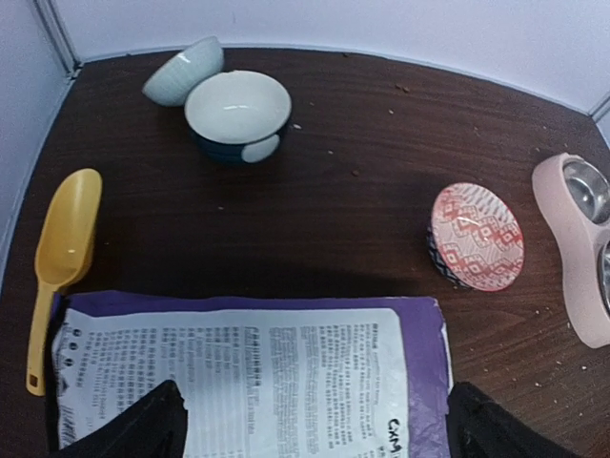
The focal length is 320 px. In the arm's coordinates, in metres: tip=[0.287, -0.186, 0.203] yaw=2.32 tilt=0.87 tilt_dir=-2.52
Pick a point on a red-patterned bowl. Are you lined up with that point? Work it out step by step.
Red-patterned bowl: at (475, 238)
Spot straight below the gripper: (290, 391)
Offset right in the image ≈ 0.209 m
Offset up in the image ≈ 0.154 m
Image right, in the arm's axes = (cos(yaw), sin(yaw)) = (cos(2.32), sin(2.32)) = (-0.681, 0.732)
Image up, in the arm's axes = (-sin(yaw), cos(yaw)) = (-0.732, -0.681)
Move = offset right * image right + offset up * image up = 0.209 * (-0.681, 0.732) + 0.154 * (-0.732, -0.681) = (-0.255, 0.048) m
New position = tip + move = (0.287, -0.186) + (-0.255, 0.048) = (0.032, -0.138) m
Length of the move = sqrt((-0.255)^2 + 0.048^2) = 0.259 m
Lined up (within 0.02 m)? 0.259 >= 0.02, so no
